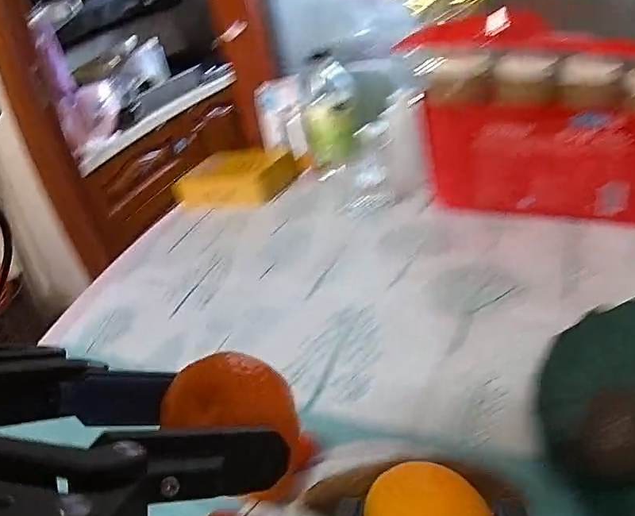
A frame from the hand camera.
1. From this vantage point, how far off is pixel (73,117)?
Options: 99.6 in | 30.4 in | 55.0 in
55.0 in
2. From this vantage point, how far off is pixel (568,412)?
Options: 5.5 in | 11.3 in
11.3 in
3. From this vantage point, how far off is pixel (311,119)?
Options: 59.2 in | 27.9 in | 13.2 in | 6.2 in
27.9 in
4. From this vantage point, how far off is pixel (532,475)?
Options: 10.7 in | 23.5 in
10.7 in
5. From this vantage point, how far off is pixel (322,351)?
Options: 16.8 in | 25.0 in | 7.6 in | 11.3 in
16.8 in
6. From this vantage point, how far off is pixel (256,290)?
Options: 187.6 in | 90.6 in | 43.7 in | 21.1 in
21.1 in
